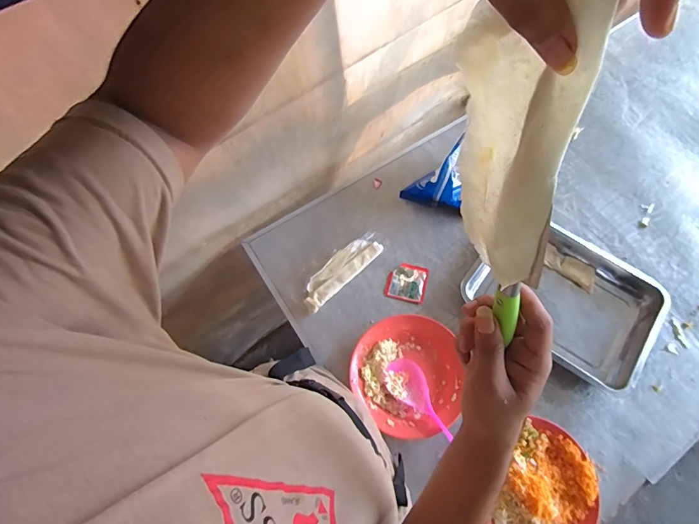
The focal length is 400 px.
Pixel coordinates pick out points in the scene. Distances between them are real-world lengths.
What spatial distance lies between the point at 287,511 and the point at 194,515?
0.079 metres

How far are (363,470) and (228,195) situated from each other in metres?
0.521

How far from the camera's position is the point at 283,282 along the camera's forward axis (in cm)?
80.9

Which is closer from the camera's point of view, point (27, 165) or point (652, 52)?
point (27, 165)

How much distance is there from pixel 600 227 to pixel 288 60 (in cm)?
70.1

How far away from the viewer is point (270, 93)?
23.72 inches

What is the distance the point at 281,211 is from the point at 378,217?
213 millimetres

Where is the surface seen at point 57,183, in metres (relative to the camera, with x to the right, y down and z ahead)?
(-0.171, -0.046, 0.250)

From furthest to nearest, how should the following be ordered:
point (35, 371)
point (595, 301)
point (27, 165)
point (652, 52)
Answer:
point (652, 52) → point (595, 301) → point (27, 165) → point (35, 371)

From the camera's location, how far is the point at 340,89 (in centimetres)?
68.5

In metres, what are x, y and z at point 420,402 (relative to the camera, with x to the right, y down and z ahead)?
(0.129, 0.253, 0.705)

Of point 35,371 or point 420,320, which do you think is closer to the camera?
point 35,371

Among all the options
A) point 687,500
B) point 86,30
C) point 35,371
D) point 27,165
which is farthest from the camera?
point 687,500

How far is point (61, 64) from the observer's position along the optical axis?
17.25 inches

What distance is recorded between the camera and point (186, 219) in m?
0.710

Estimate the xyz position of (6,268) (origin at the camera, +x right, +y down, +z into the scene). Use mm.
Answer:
(-176, 3, 221)

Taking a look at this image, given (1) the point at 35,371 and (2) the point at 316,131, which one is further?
(2) the point at 316,131

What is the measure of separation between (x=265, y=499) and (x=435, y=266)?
62.2cm

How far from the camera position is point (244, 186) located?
2.422 ft

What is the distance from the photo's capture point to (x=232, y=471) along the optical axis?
0.835 feet

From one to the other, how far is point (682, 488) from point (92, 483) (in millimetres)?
1734

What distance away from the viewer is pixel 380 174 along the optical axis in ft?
2.966

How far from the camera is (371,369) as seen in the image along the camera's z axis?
0.719m
